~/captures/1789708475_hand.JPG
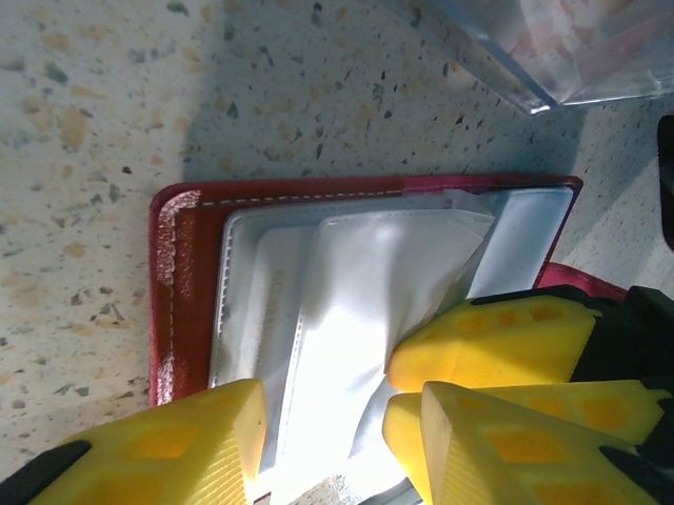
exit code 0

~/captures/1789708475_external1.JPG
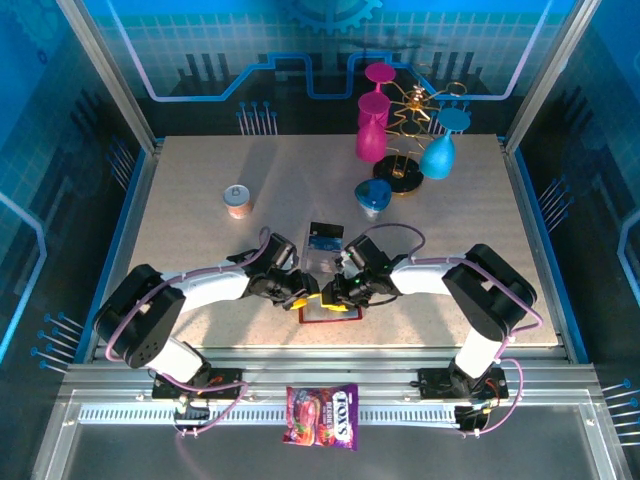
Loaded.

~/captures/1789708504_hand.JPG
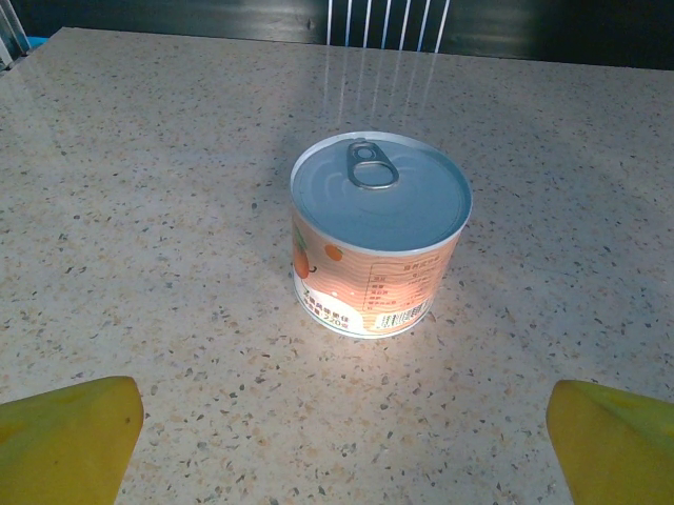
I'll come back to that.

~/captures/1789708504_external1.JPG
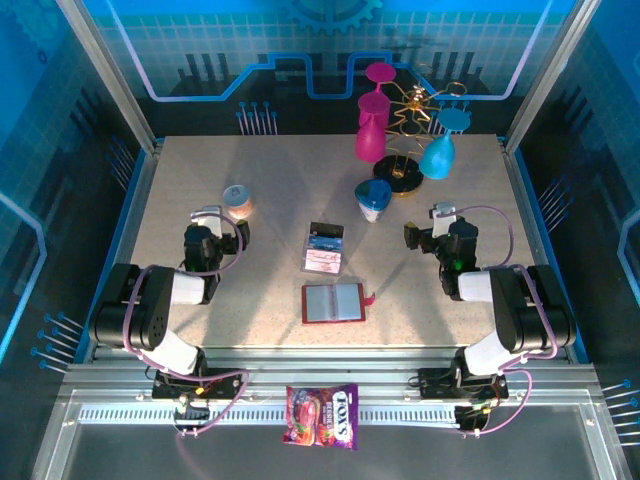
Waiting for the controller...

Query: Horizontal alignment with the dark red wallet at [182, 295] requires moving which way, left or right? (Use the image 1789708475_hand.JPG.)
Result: The side of the gripper that the dark red wallet at [182, 295] is on is the left.
